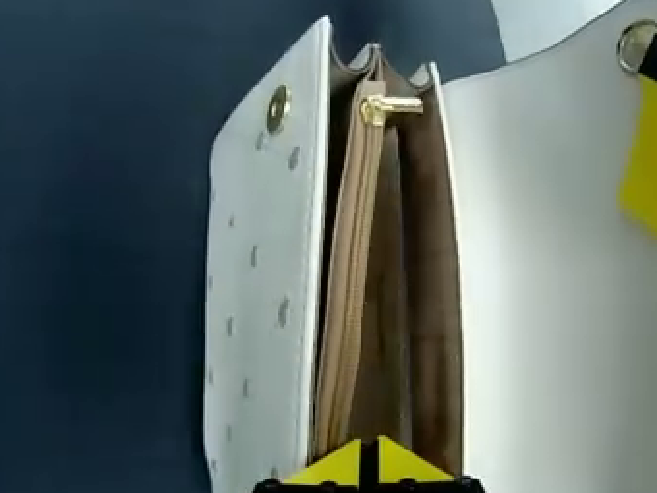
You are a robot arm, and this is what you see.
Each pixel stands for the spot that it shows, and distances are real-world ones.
Between the spot at (111, 406) and the spot at (62, 136), the distance is 149mm.
The distance between the lens and the spot at (323, 439) is 106mm.
When the spot at (572, 192) and the spot at (55, 397) are compared by distance to the camera, the closer is the spot at (572, 192).
The 3D distance between the spot at (344, 285) and the spot at (296, 254) comes to 18mm.
Comparing how far the spot at (111, 406) and the spot at (344, 285) are from the camera, the farther is the spot at (111, 406).
The spot at (55, 397) and the spot at (323, 439) are 154mm apart.
The z-distance from the camera to the spot at (62, 136) is 190mm.
The depth of the spot at (296, 254) is 121mm.
